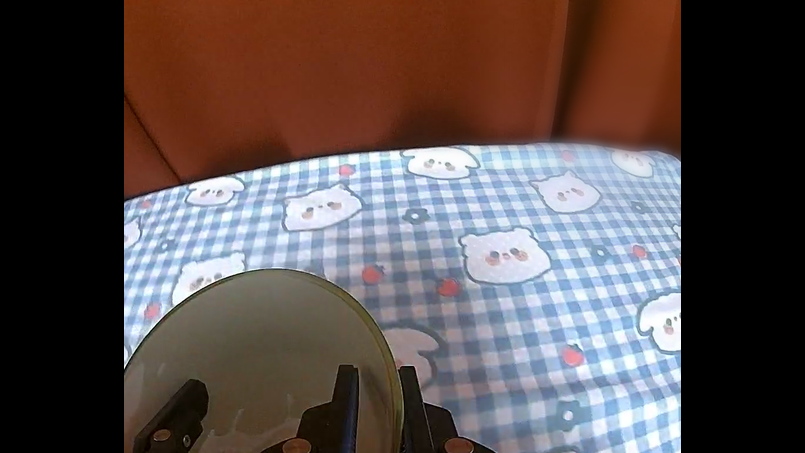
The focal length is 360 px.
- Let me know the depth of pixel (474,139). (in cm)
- around 53.1 cm
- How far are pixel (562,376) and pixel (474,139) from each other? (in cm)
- around 36.3 cm
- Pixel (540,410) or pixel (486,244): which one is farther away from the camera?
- pixel (486,244)
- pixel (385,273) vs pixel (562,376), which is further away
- pixel (385,273)
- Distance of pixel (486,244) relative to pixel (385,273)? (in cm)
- around 12.0 cm
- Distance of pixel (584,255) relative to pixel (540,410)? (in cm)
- around 20.1 cm
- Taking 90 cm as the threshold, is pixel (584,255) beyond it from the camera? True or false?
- false
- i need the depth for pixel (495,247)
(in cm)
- around 39.6 cm
